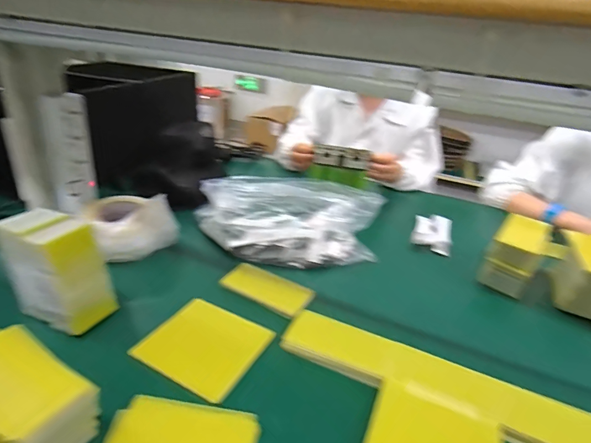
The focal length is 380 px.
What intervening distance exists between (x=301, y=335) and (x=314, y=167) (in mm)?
464

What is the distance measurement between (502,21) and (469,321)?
59.2 cm

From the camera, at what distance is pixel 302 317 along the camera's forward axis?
22.66 inches

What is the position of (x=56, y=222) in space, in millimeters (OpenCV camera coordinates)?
(-326, 1, 523)

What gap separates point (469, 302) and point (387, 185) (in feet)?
1.425

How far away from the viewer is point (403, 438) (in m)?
0.406

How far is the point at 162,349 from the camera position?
51.5 cm

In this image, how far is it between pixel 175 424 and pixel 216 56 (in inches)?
15.82

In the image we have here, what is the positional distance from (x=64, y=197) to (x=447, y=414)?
725 mm

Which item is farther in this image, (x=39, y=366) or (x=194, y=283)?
(x=194, y=283)

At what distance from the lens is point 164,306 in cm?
62.0

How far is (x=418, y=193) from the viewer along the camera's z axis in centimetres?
111.4

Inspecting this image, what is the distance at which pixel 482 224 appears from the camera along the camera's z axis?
3.163 feet

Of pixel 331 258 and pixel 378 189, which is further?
pixel 378 189

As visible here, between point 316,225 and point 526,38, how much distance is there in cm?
50.7

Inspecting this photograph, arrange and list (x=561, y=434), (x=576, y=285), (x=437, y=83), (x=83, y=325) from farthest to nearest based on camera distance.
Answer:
1. (x=576, y=285)
2. (x=83, y=325)
3. (x=561, y=434)
4. (x=437, y=83)

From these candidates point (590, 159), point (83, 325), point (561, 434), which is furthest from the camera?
point (590, 159)

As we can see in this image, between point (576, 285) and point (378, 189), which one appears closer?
point (576, 285)

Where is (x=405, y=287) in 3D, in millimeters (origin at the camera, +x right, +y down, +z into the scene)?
(225, 135, 781)

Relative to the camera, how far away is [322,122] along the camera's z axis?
1.243 metres

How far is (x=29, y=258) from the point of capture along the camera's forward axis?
0.491 metres

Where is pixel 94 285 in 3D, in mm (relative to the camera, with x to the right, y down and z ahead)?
(-280, 89, 534)

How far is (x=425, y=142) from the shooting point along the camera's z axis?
3.918 ft
